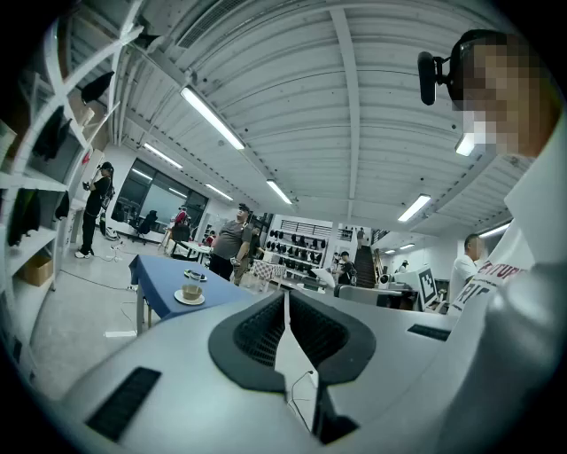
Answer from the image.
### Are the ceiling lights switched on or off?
The ceiling lights are switched on.

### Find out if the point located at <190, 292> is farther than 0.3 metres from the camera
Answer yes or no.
Yes

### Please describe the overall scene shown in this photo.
The photo shows a wide, fisheye view of a bright indoor workspace with a white ribbed ceiling and long light fixtures. Several people are standing or working around the room, and white shelving is visible on the left and in the background. A dark gripper on a pale grey body occupies the foreground.

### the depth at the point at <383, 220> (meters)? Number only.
3.77

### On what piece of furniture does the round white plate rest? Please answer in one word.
Table

